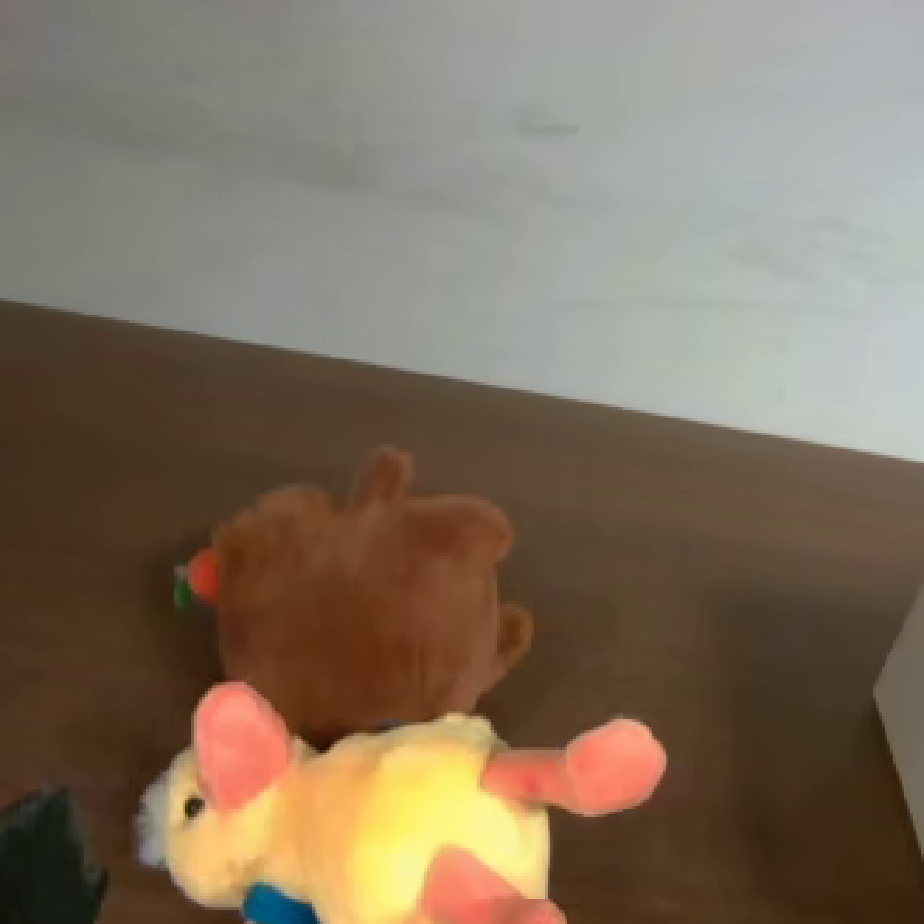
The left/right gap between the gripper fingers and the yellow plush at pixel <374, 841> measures 3.8 cm left.
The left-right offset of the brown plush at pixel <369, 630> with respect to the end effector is 5.2 cm left.
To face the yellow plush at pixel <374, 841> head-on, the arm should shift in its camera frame down.
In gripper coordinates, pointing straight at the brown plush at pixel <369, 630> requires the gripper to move down.
